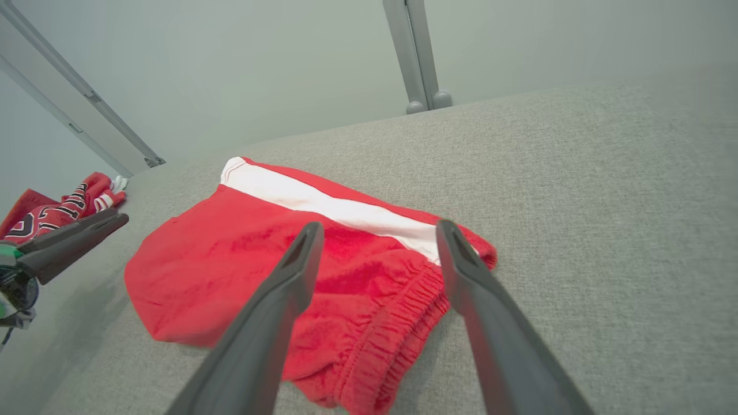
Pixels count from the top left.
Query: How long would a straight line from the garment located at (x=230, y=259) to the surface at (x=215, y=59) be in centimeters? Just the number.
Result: 63.2
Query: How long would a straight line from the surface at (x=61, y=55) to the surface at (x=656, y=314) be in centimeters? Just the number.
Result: 126.4
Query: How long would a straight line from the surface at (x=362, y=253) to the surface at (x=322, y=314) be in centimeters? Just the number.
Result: 4.9
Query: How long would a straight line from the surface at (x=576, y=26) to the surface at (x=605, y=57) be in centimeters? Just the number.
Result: 8.0
